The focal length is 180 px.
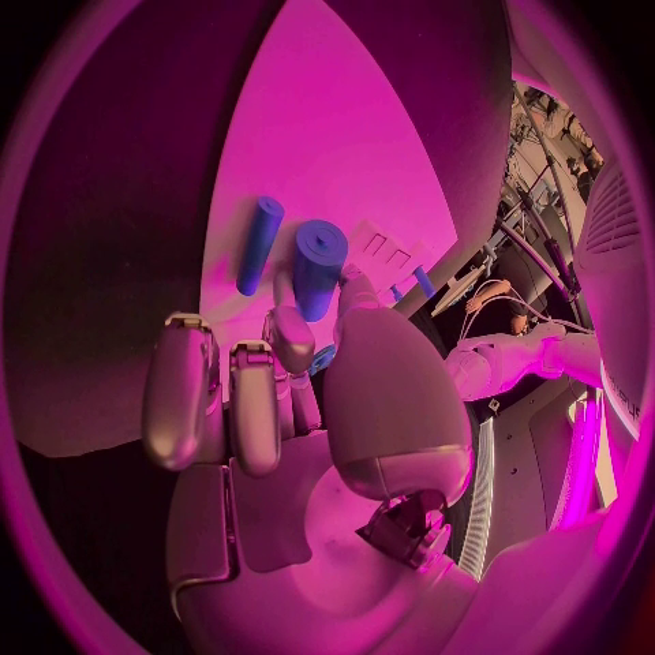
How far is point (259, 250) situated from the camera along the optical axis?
0.089 metres

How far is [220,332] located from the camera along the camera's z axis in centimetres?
14.4

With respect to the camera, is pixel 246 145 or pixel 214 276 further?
pixel 214 276

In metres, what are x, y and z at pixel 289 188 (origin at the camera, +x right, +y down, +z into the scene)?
(-0.018, -0.060, 0.087)

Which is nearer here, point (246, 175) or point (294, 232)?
point (246, 175)

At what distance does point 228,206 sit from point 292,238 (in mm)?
46

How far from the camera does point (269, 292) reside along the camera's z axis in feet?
0.466

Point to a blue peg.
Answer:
[318, 268]

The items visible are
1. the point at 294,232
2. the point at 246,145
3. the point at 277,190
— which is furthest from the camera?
the point at 294,232

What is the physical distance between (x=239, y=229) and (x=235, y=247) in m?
0.010

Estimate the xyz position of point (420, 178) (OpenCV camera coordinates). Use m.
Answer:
(0.085, -0.103, 0.125)

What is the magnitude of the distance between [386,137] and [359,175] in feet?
0.089

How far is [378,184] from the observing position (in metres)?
0.113

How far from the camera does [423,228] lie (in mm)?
192

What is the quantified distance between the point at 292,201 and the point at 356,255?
0.238ft

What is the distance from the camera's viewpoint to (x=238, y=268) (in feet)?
0.355

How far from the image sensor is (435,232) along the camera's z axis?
220 millimetres

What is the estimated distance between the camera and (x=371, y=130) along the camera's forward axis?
0.260 feet
